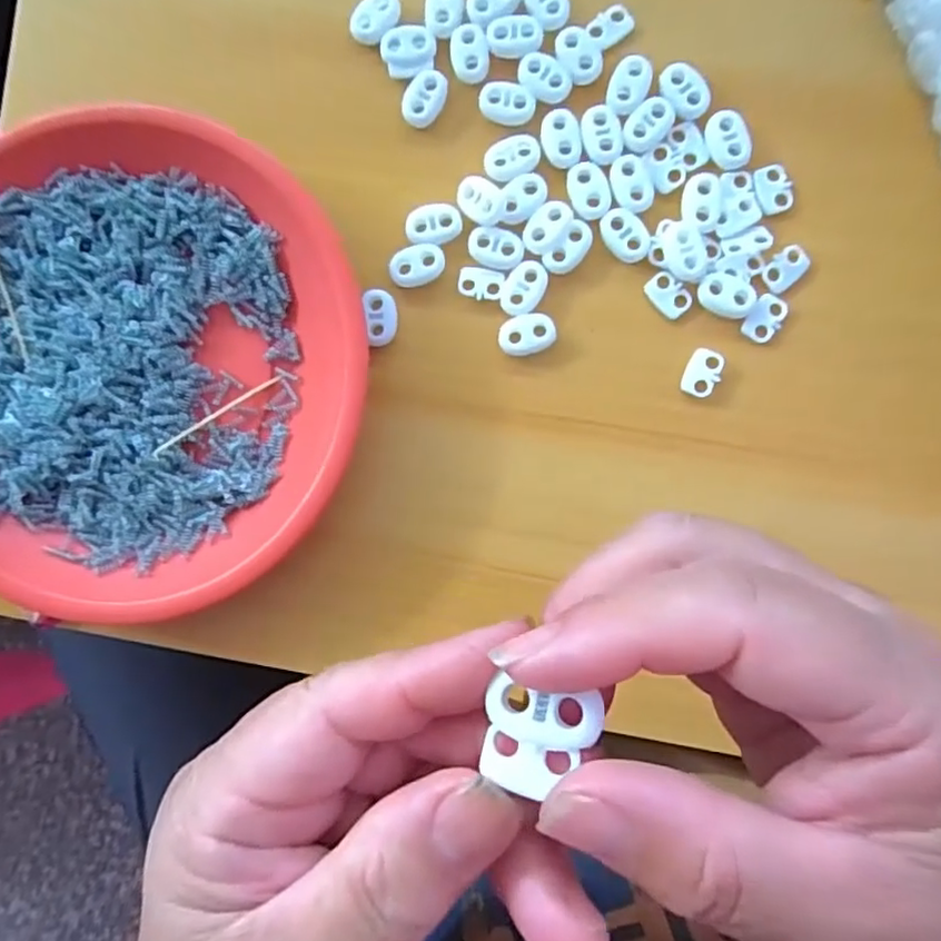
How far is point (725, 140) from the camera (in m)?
0.261
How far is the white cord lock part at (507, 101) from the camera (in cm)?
26.8
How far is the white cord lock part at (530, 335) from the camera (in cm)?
26.9
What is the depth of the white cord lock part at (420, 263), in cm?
27.3
